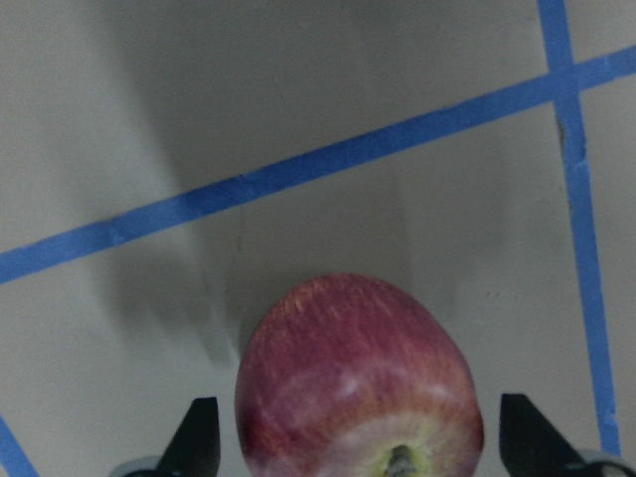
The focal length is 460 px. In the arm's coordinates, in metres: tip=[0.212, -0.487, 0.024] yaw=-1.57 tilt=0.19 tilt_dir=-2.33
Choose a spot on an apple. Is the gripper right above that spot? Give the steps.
Apple: at (356, 388)
Where the gripper would land: (356, 405)
Gap right in the picture ~ -0.007 m
Gap up in the picture ~ 0.027 m
Picture right, in the arm's axes = (cos(yaw), sin(yaw)) = (cos(-1.57), sin(-1.57)) = (0.001, -1.000)
Picture up, in the arm's axes = (-sin(yaw), cos(yaw)) = (1.000, 0.001)
Move = gap right * picture right + gap up * picture up = -0.007 * (0.001, -1.000) + 0.027 * (1.000, 0.001) = (0.027, 0.007) m
Goal = tip + move = (0.212, -0.487) + (0.027, 0.007) = (0.239, -0.480) m
Distance to move = sqrt(0.027**2 + 0.007**2) = 0.028 m
Lined up (within 0.02 m)? 0.028 >= 0.02, so no
